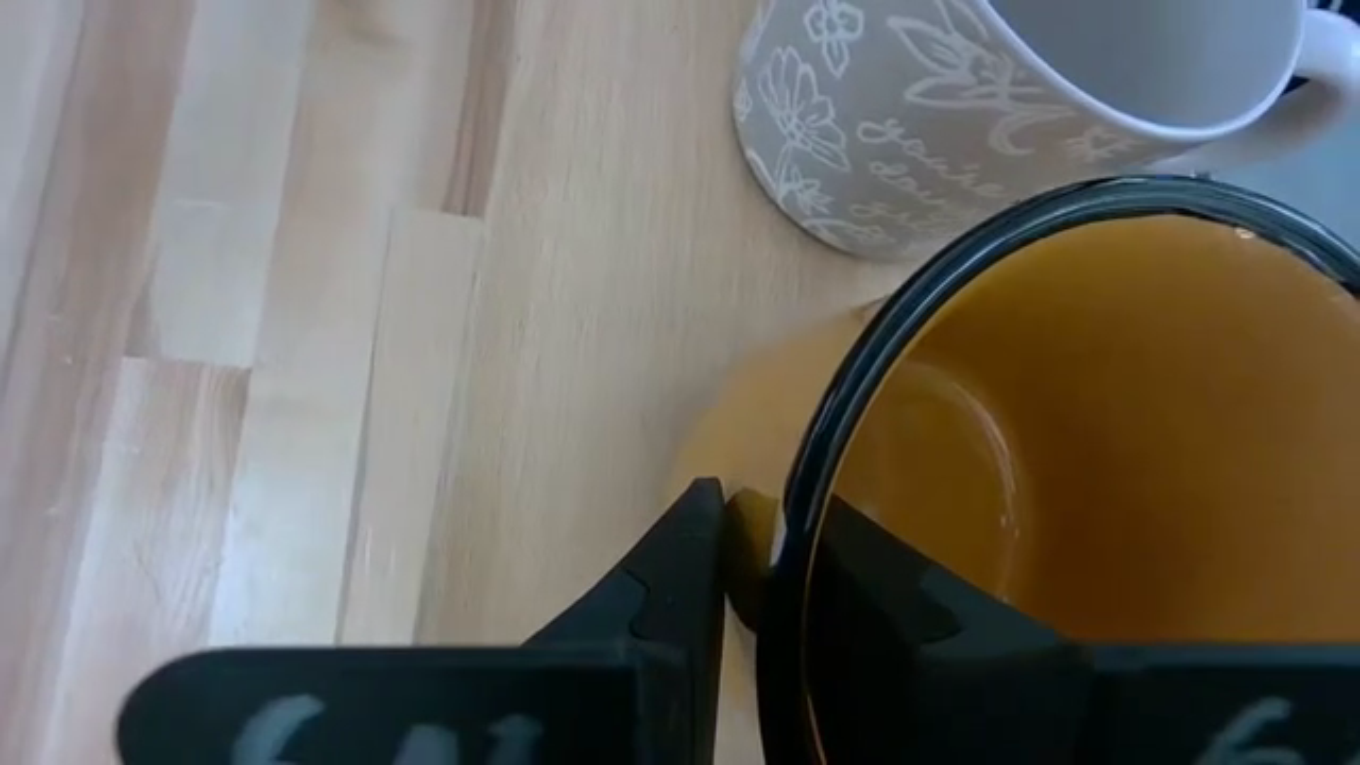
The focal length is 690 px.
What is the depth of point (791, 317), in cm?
19.4
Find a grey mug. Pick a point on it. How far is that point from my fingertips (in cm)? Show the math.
Where the fingertips would meet: at (750, 510), depth ≈ 11.0 cm
Grey mug: at (959, 107), depth ≈ 12.5 cm
Ahead = object depth - fingertip depth = 12.5 - 11.0 = 1.5 cm
Right of the fingertips ≈ 4.0 cm
Down from the fingertips ≈ -7.1 cm
Straight-line distance = √(ahead² + right² + down²) = √(1.5² + 4.0² + (-7.1)²) = 8.3 cm
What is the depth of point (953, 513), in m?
0.15
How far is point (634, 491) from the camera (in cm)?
17.0
